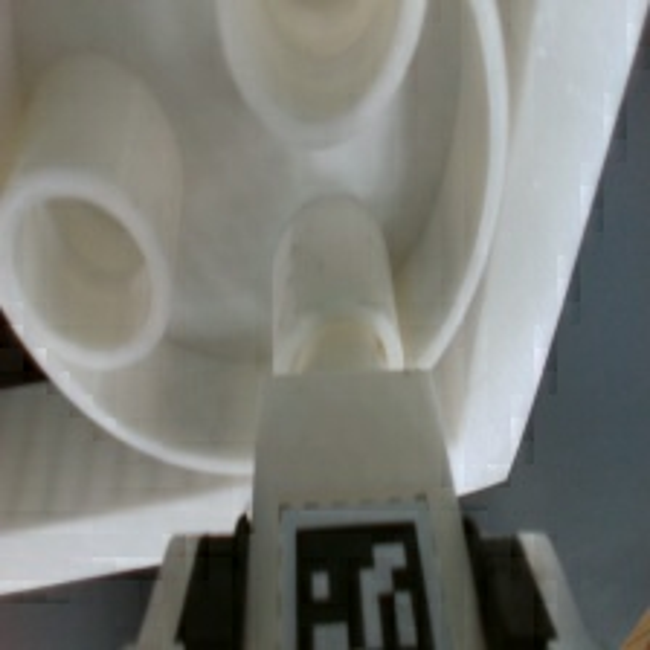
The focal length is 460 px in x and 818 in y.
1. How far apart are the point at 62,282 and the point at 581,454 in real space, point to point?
8.0 in
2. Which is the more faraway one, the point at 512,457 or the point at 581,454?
the point at 581,454
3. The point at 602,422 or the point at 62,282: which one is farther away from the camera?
the point at 602,422
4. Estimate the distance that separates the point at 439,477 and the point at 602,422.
6.1 in
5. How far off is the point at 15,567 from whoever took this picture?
5.4 in
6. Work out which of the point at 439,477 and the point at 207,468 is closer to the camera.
the point at 439,477
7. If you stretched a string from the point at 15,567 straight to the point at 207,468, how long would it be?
2.5 in
